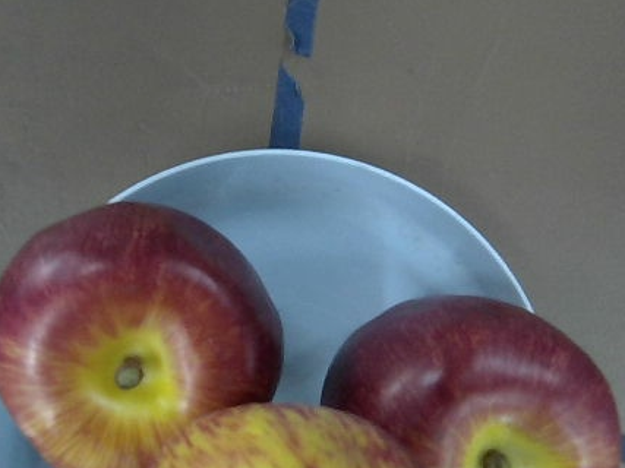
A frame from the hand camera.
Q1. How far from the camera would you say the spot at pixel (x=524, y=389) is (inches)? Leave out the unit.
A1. 6.6

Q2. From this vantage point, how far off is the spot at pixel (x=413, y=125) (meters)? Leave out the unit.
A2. 0.231

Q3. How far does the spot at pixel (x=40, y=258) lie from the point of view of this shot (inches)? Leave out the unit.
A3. 6.3

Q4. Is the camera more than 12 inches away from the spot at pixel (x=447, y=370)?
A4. Nope

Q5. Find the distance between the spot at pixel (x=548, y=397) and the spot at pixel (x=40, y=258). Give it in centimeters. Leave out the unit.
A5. 12.8

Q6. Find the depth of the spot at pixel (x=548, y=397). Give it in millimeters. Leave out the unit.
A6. 169

